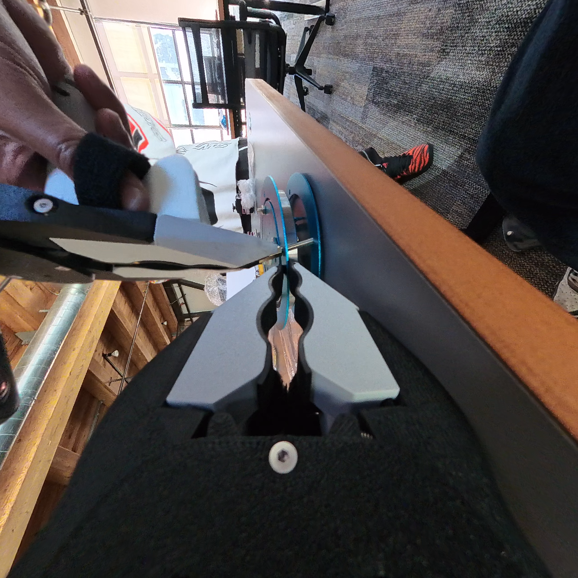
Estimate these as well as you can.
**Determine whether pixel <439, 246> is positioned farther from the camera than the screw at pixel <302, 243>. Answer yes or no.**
no

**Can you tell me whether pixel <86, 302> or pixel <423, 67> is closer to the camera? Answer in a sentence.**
I'd say pixel <423, 67>.

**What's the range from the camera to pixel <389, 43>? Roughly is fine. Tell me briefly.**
Maybe 1150 mm.

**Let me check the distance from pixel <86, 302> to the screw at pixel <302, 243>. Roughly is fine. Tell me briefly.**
Best guess: 4330 mm.

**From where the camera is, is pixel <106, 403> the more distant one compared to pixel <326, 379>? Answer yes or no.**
yes

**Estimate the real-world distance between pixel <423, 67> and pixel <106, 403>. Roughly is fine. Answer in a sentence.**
I get 5916 mm.

